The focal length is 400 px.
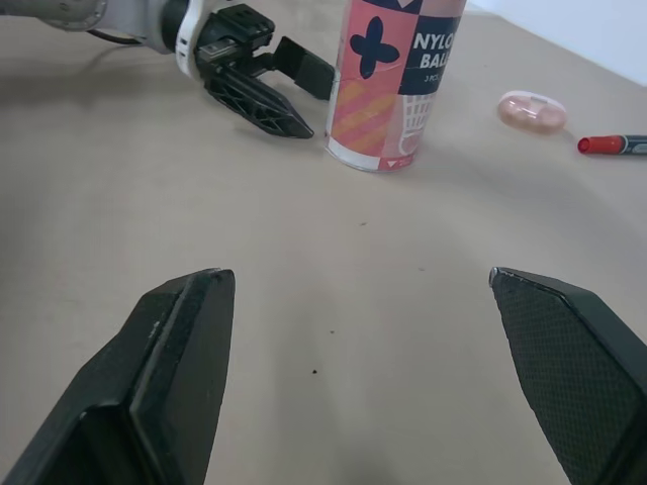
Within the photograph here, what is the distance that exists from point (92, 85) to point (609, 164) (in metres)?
0.418

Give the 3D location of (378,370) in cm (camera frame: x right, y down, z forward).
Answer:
(2.1, 4.9, 15.5)

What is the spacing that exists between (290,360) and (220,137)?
175 millimetres

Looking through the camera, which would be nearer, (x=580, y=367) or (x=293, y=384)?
(x=580, y=367)

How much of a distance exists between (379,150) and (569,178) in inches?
6.17

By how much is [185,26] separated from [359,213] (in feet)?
0.570

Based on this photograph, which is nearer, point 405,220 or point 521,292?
point 521,292

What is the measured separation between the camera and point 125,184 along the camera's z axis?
8.64 inches

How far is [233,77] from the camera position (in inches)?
10.39

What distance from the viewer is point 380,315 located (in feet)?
0.577

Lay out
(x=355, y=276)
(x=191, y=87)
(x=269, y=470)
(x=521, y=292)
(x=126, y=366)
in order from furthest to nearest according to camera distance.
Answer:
1. (x=191, y=87)
2. (x=355, y=276)
3. (x=269, y=470)
4. (x=521, y=292)
5. (x=126, y=366)

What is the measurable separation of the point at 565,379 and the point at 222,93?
0.263 metres

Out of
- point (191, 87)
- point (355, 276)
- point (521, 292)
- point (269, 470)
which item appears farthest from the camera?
point (191, 87)

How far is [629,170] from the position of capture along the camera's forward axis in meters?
0.322

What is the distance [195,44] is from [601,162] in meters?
0.330

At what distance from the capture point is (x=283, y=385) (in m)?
0.146

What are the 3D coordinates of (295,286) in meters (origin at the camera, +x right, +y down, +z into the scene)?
(-0.013, 0.019, 0.182)

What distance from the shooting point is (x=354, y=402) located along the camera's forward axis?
5.70 inches

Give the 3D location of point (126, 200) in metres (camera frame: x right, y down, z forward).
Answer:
(-0.105, -0.023, 0.209)

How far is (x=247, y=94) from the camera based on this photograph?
0.863 ft

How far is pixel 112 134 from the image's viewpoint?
0.254m

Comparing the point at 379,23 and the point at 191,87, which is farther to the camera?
the point at 191,87

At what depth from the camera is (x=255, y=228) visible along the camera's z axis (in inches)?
8.20
